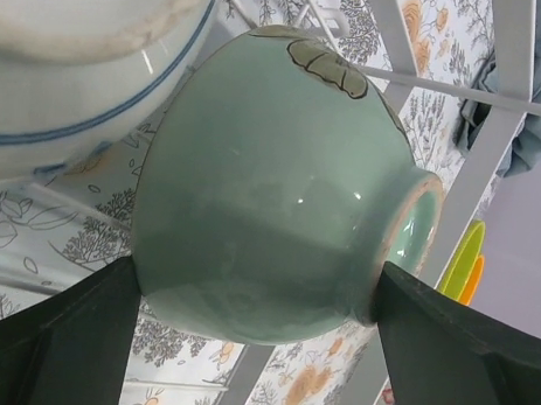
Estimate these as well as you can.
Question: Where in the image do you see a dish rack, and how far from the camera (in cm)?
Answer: x=512, y=1, 15.8 cm

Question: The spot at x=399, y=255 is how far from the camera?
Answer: It's about 14.4 cm away.

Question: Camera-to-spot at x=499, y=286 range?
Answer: I'd say 73.1 cm.

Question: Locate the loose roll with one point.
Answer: The camera can't see the loose roll from here.

